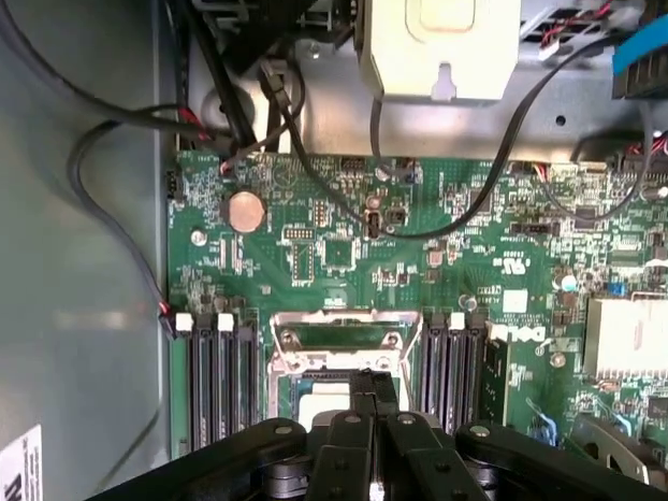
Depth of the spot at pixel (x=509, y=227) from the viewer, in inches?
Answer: 8.8 in
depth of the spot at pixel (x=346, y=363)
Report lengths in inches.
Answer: 8.6 in
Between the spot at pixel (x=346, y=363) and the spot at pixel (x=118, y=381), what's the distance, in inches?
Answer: 4.2 in
